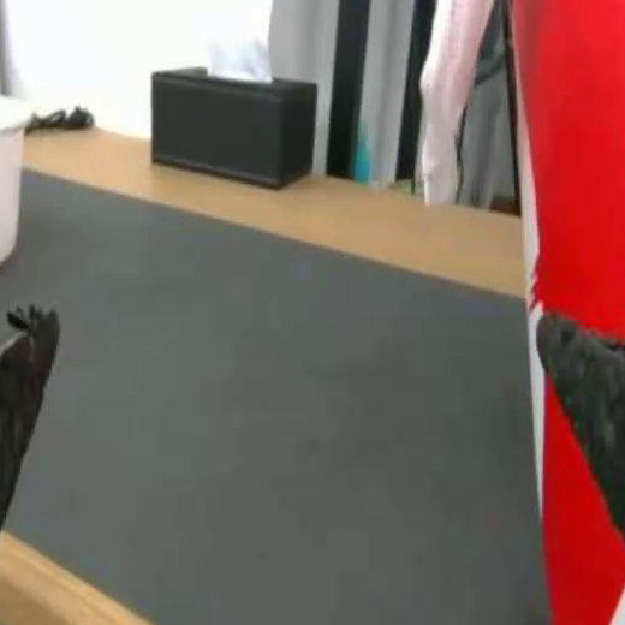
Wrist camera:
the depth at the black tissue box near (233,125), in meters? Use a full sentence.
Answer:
The black tissue box near (233,125) has a depth from the camera of 0.759 meters.
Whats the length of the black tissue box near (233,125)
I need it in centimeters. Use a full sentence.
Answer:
Along its longest axis, the black tissue box near (233,125) measures 22.7 centimeters.
